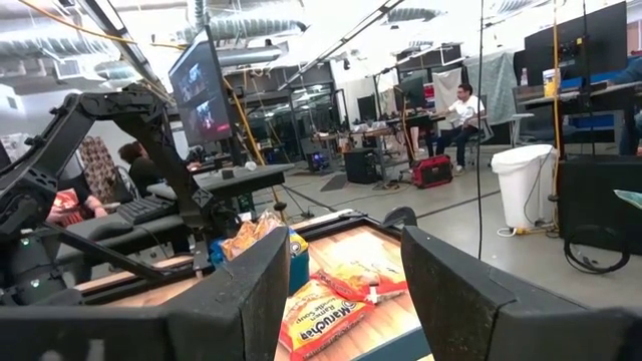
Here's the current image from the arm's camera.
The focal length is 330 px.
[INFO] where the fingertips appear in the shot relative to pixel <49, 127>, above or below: Below
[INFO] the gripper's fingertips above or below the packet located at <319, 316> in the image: Above
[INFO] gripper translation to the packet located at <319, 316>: Left: 0.011 m, down: 0.253 m, forward: 0.235 m
